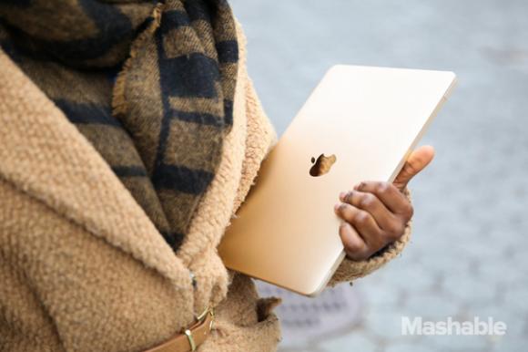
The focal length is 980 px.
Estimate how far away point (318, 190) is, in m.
1.011
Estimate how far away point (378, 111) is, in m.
1.019
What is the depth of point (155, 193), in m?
0.902
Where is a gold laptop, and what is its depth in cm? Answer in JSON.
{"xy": [328, 168], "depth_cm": 102.5}
